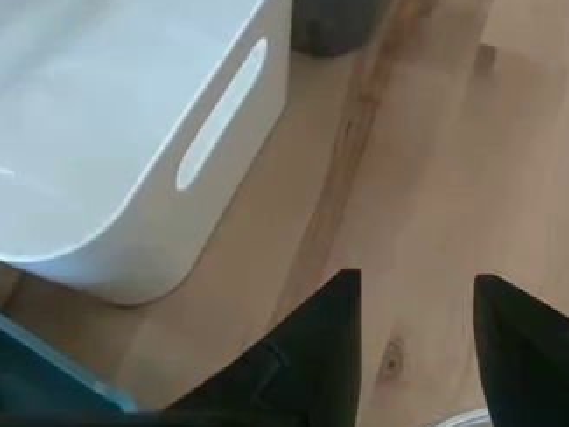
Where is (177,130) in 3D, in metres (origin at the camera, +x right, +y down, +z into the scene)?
(-0.028, -0.022, 0.156)

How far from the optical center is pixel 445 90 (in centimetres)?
24.9

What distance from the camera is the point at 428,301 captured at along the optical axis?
0.698ft

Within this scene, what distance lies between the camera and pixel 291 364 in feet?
0.230

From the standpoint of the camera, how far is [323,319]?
8.4 cm

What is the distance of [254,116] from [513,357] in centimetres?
15.3

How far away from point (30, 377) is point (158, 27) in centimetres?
15.8

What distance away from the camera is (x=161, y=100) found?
25.6 cm

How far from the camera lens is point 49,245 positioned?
0.766 feet

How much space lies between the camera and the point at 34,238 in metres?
0.235

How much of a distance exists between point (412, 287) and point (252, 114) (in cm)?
8.9

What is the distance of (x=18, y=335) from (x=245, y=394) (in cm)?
12.3

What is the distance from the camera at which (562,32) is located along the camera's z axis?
0.841 ft

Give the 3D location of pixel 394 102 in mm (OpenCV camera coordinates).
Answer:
(50, -50, 249)

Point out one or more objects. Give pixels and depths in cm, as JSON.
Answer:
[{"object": "white bin", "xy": [65, 105], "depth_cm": 25.9}]

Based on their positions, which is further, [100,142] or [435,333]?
[100,142]

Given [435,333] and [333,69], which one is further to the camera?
[333,69]
